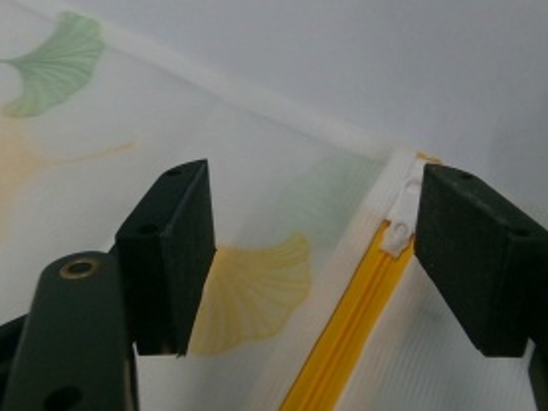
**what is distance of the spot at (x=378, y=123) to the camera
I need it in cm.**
15.5 cm

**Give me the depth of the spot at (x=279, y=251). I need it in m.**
0.129 m

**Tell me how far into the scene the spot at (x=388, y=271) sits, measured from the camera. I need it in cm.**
12.6 cm

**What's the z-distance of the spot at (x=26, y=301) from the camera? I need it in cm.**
12.3 cm

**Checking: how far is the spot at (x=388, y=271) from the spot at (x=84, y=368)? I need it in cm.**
9.2 cm

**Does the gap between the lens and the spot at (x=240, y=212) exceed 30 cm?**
No

